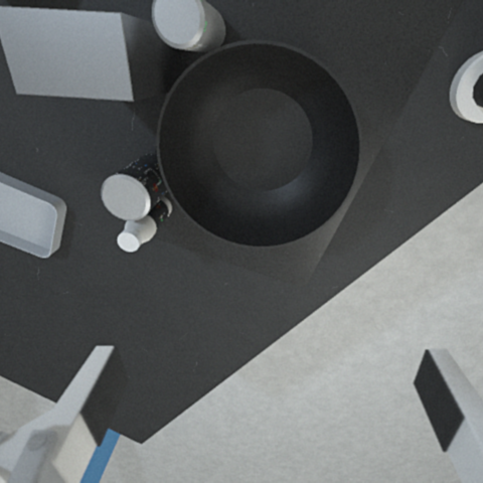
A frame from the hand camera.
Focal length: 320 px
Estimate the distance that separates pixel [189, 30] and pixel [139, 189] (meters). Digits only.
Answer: 0.194
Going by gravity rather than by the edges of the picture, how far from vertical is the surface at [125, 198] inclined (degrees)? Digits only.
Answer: 90
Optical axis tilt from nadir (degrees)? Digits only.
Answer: 30
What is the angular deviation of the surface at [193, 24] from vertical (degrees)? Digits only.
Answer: 89
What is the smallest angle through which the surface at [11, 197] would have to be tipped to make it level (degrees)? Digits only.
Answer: 0
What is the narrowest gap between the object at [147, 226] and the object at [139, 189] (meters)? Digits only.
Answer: 0.007
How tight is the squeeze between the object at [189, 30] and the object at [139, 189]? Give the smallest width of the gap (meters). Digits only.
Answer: 0.162
